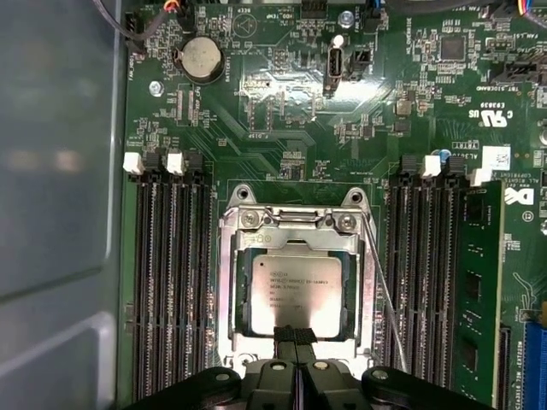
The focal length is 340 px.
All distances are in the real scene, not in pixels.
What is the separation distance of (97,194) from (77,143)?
0.026 m

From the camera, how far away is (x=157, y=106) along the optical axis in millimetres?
172

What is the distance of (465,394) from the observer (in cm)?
14.8

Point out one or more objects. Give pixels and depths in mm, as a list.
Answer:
- cpu (295, 289): 159 mm
- cover (295, 238): 161 mm
- thin lever (390, 304): 162 mm

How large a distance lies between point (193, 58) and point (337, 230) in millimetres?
109

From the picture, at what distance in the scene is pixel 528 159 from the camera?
160 mm

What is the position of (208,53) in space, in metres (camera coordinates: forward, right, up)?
(0.164, -0.032, 0.076)

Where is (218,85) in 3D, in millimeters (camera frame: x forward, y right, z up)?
(170, -28, 62)

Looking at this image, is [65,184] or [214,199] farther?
[214,199]

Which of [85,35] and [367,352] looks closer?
[85,35]

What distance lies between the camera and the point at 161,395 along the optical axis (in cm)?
9.1

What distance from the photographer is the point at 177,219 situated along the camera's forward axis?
0.168 metres

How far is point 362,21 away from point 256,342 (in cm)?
16.3

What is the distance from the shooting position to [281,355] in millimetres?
127

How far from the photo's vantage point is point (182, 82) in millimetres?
171

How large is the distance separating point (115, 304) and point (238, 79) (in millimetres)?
131

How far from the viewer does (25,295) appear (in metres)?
0.115
